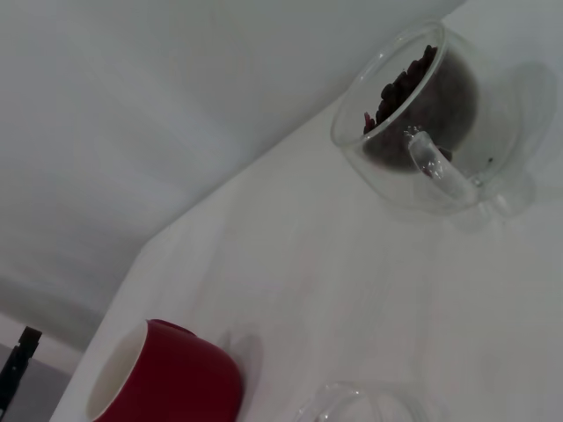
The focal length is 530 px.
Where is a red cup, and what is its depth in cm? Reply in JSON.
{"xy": [163, 374], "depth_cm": 33.9}
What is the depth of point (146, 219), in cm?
93.3
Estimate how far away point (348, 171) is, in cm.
45.7
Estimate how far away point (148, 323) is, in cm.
36.9
